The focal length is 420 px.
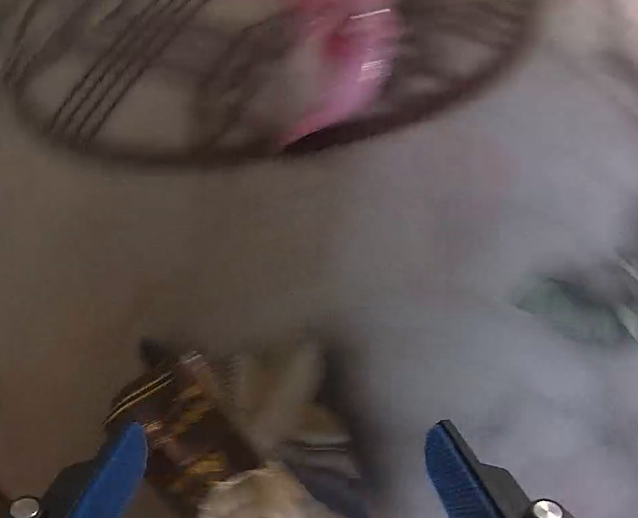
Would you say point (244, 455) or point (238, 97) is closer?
point (244, 455)

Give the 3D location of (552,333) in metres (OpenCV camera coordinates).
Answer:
(0.107, 0.030, 0.165)

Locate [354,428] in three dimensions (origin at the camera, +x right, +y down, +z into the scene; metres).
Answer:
(0.015, 0.069, 0.159)

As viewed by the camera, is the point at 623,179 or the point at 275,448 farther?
the point at 623,179

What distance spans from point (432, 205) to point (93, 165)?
179mm

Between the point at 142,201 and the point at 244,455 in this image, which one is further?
the point at 142,201

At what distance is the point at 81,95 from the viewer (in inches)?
8.72

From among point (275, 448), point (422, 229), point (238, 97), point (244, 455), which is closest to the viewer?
point (244, 455)

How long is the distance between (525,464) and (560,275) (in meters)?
0.088

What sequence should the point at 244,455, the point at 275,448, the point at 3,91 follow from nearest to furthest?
the point at 244,455
the point at 275,448
the point at 3,91

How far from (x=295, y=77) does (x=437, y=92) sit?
0.075m

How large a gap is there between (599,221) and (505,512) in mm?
171

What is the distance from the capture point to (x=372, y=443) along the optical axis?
0.157 meters

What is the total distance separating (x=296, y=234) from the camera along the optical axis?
18.4 cm

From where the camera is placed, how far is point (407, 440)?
0.514 feet

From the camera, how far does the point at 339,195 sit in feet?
0.617

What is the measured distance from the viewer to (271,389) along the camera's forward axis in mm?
166

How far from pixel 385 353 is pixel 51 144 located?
8.97 inches

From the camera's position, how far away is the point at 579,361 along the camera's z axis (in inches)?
6.30

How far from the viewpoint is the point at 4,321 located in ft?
0.598

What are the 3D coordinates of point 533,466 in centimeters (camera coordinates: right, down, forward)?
(9.8, 8.7, 14.9)

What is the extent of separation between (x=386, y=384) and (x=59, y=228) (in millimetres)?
186

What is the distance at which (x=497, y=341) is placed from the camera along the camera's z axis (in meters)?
0.166
